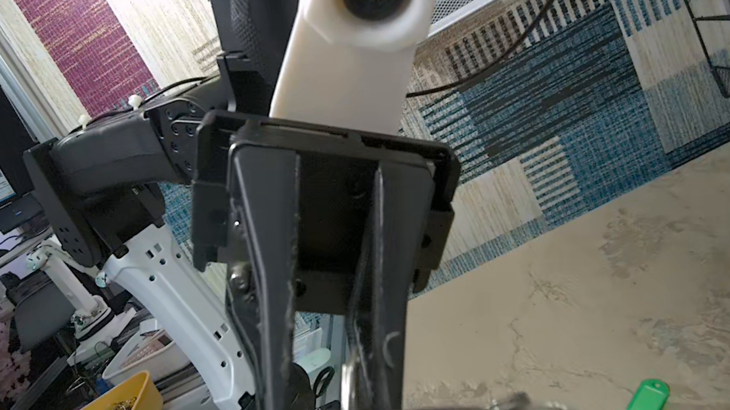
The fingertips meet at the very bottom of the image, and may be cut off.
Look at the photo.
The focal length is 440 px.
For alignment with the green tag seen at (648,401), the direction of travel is right.
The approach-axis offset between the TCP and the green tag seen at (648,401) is 0.195 m.
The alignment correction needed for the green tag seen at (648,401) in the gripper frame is 0.276 m right and 0.272 m down.
